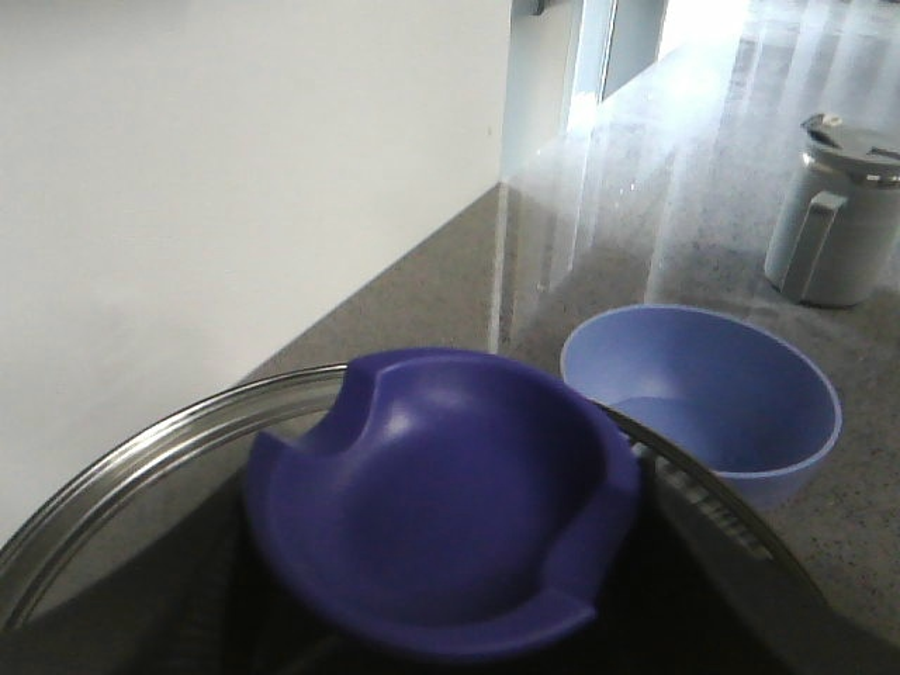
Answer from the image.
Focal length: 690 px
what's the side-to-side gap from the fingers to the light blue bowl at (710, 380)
7 in right.
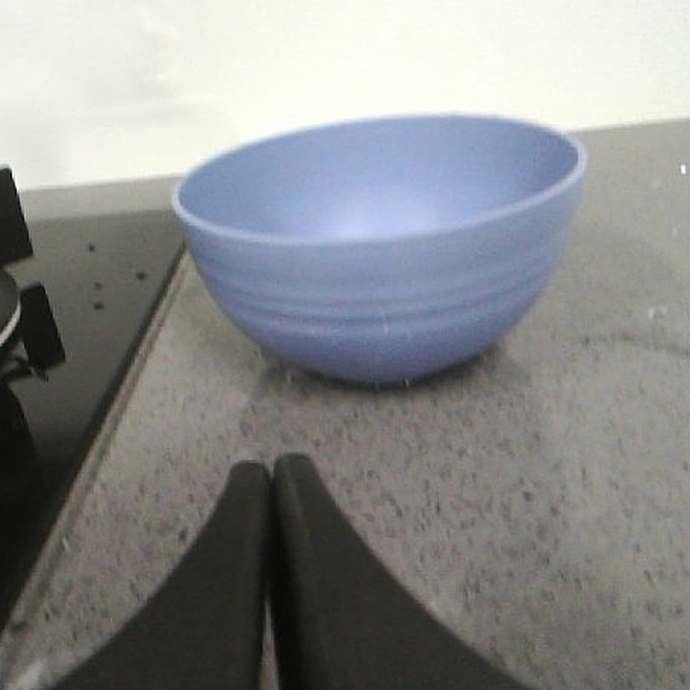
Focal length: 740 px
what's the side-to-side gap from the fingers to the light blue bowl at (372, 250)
1 in right.
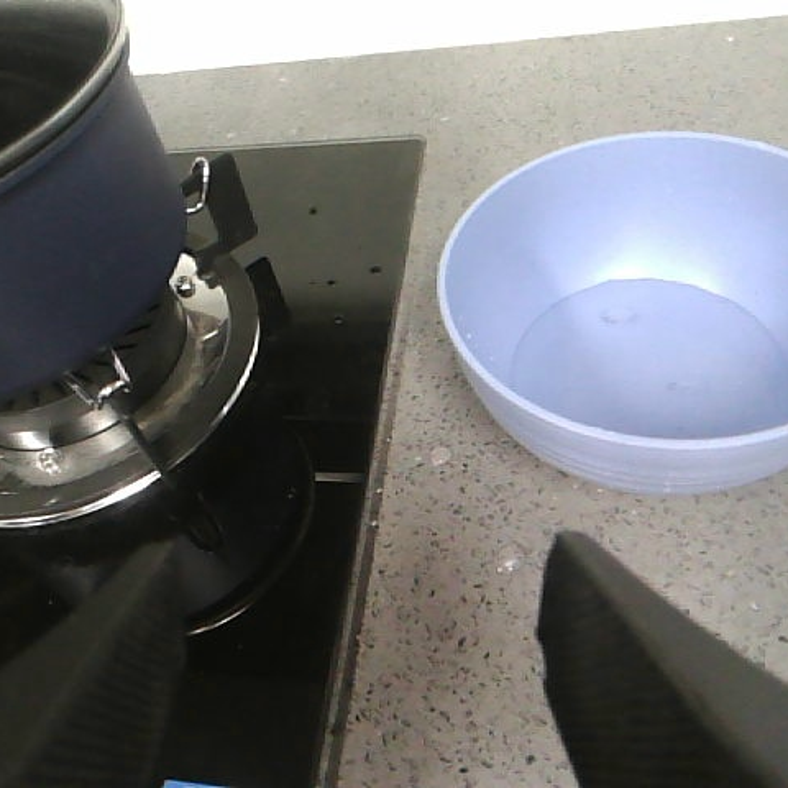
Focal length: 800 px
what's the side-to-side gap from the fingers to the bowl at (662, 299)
5 in right.
